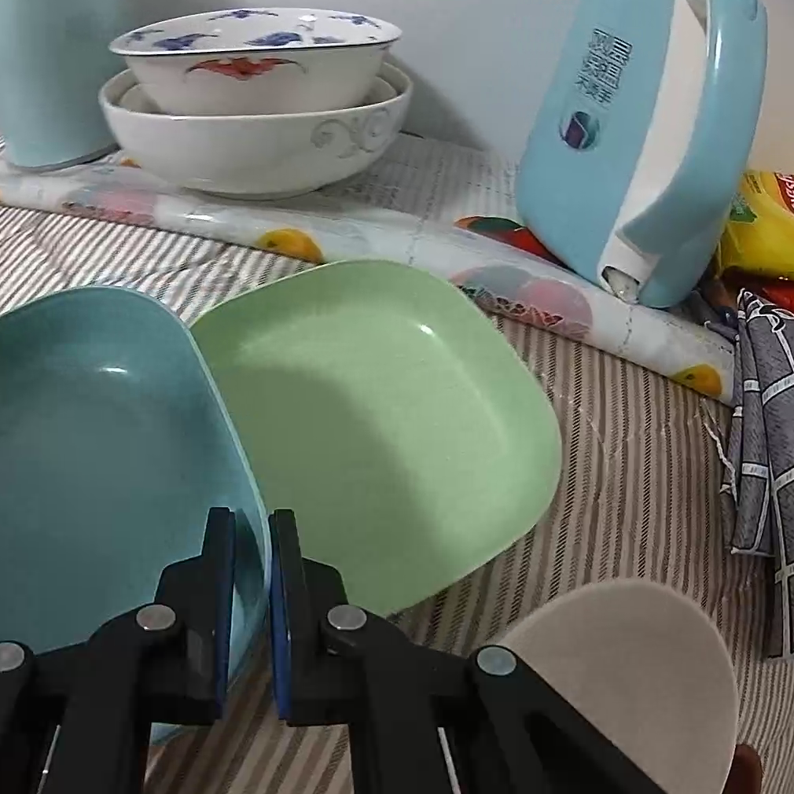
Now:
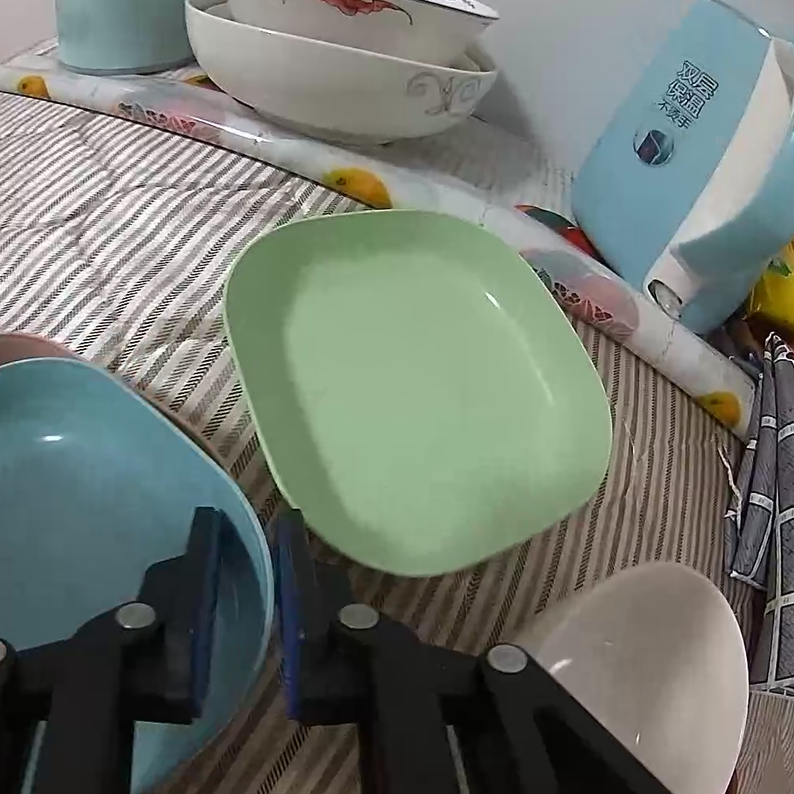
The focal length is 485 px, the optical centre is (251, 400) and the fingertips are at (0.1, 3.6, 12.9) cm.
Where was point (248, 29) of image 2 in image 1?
[155, 118]
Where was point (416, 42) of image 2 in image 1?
[315, 89]
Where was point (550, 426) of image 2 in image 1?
[502, 449]
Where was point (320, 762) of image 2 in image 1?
[314, 774]
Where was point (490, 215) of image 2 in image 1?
[419, 247]
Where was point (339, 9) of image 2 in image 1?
[233, 76]
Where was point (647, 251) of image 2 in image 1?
[594, 240]
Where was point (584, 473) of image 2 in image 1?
[534, 494]
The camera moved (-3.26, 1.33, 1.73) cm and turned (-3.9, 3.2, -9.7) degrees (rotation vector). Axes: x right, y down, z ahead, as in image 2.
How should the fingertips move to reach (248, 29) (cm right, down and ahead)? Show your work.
In image 1: (155, 118)
Lens distortion: too large to triangulate
Depth ≈ 17.8 cm
Right of the camera ≈ -0.1 cm
Down from the camera ≈ -17.4 cm
From the fingertips = (right, down, depth) - fingertips = (-0.1, -17.4, 17.8) - (0.1, 3.6, 12.9) = (-0.2, -21.0, 4.9) cm
Between the fingers? no
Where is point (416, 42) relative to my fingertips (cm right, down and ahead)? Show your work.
In image 1: (315, 89)
Lens distortion: too large to triangulate
Depth ≈ 18.5 cm
Right of the camera ≈ 8.4 cm
Down from the camera ≈ -18.1 cm
From the fingertips = (right, down, depth) - fingertips = (8.4, -18.1, 18.5) - (0.1, 3.6, 12.9) = (8.3, -21.7, 5.6) cm
Between the fingers? no
